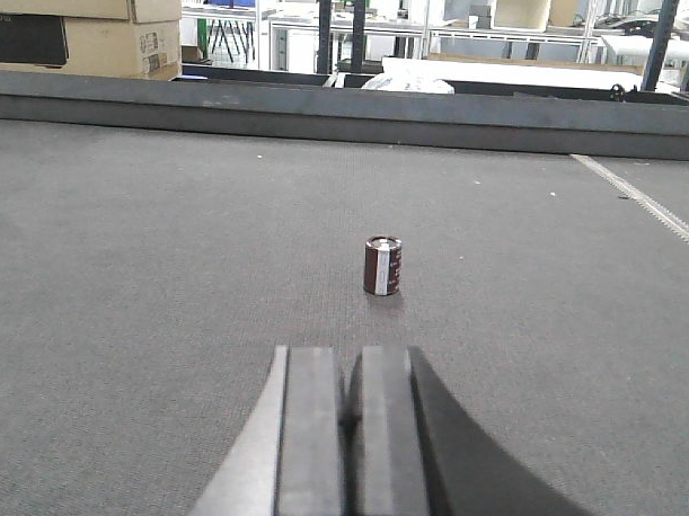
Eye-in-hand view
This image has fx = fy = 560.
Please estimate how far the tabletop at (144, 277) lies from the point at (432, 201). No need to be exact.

0.36 m.

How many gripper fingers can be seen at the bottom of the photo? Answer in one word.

Two

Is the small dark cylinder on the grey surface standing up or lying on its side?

It is standing upright.

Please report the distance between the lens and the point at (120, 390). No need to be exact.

0.35 m.

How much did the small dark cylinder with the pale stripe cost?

I can't tell its price from the photo.

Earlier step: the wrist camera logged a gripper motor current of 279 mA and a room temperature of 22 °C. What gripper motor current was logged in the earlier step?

The logged gripper motor current was 279 mA.

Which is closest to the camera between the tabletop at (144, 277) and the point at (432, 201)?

The tabletop at (144, 277).

